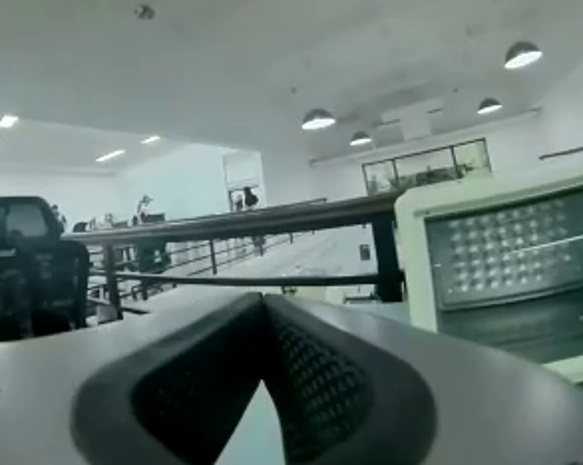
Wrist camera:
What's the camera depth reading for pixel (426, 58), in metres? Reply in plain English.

I'd say 4.08 metres.

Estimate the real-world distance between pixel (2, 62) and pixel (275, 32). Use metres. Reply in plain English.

The distance is about 3.14 metres.

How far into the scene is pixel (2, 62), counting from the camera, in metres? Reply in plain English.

1.72 metres.

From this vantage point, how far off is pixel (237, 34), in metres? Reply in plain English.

About 3.20 metres from the camera.

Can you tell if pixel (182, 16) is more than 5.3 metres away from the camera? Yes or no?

no

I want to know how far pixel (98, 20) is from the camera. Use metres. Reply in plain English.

The depth is 2.22 metres.

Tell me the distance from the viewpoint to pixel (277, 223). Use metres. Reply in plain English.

About 0.96 metres from the camera.

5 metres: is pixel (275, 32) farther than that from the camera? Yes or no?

no

